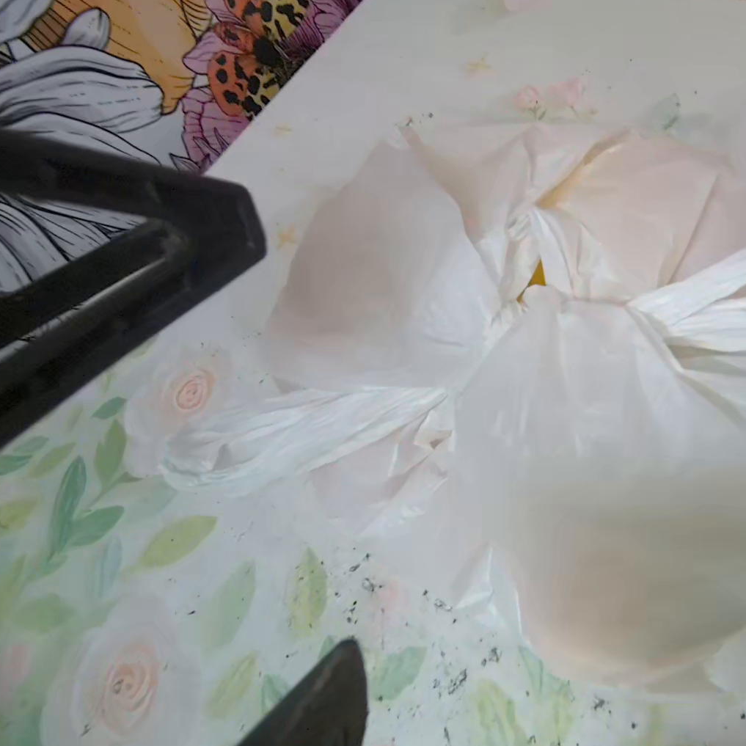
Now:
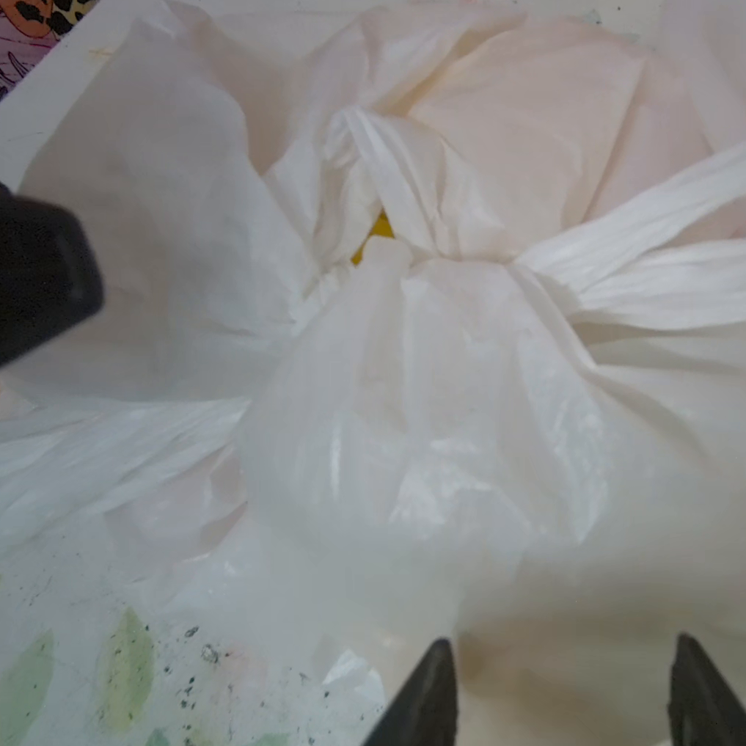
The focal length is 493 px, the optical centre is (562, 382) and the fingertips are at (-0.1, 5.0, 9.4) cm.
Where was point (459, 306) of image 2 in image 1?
[597, 331]
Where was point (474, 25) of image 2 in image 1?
[597, 141]
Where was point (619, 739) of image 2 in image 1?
[686, 635]
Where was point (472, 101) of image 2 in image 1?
[602, 200]
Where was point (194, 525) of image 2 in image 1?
[383, 477]
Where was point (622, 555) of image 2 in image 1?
[697, 487]
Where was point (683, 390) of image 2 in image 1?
[736, 387]
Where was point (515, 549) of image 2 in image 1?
[631, 473]
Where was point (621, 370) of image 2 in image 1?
[698, 374]
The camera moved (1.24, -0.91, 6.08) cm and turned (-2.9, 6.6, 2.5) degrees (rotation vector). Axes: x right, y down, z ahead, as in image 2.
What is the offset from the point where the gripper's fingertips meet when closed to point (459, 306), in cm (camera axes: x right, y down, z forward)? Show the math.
Match in image 1: (597, 331)
Lens distortion: small
Without the rotation = (597, 331) rotated by (2.9, -6.6, -2.5) degrees = (537, 305)
Parallax in x = 537 - 459 = 78 px
Pixels from centre = 537 - 562 = -25 px
Depth = (focal length * move right - pixels from centre * move ahead) / parallax = (493 * 1.24 - (-25) * 6.08) / 78 = (611.32 - (-152)) / 78 = 763.32 / 78 = 9.8 cm
Right of the camera = (x - centre x) * depth / focal length = (459 - 562) * 9.8 / 493 = -2.0 cm
Down from the camera = (y - centre y) * depth / focal length = (306 - 382) * 9.8 / 493 = -1.5 cm
Offset = (right, down, depth) - fingertips = (-2.0, -1.5, 9.8) - (-0.1, 5.0, 9.4) = (-1.9, -6.5, 0.4) cm
Between the fingers? no
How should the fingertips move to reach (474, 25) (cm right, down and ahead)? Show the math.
Match in image 1: (597, 141)
Lens distortion: small
Without the rotation = (597, 141) rotated by (2.9, -6.6, -2.5) degrees = (529, 109)
Parallax in y = 109 - 25 = 84 px
Pixels from centre = 109 - 382 = -273 px
Depth = (focal length * move down - pixels from centre * move ahead) / parallax = (493 * (-0.91) - (-273) * 6.08) / 84 = (-448.63 - (-1659.84)) / 84 = 1211.21 / 84 = 14.4 cm
Right of the camera: about -2.5 cm
Down from the camera: about -9.8 cm
Offset = (right, down, depth) - fingertips = (-2.5, -9.8, 14.4) - (-0.1, 5.0, 9.4) = (-2.4, -14.8, 5.0) cm
Between the fingers? no
